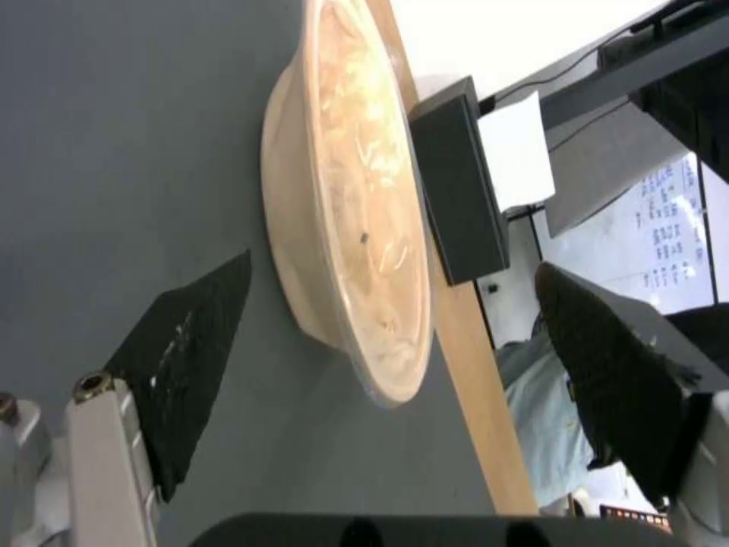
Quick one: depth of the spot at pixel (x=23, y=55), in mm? 137
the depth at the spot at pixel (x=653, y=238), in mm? 2268
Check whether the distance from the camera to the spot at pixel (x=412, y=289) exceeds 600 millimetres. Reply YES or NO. NO.
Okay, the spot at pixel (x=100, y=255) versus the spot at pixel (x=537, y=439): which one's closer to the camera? spot at pixel (x=100, y=255)
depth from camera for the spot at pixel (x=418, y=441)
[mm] 367
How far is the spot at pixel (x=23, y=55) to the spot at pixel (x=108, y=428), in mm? 136
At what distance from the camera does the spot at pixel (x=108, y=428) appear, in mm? 66
